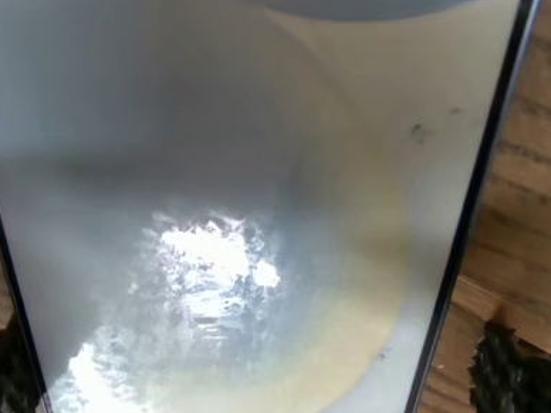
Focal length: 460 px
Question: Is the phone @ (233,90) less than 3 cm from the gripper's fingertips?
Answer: no

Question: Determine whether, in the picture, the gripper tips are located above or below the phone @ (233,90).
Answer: below

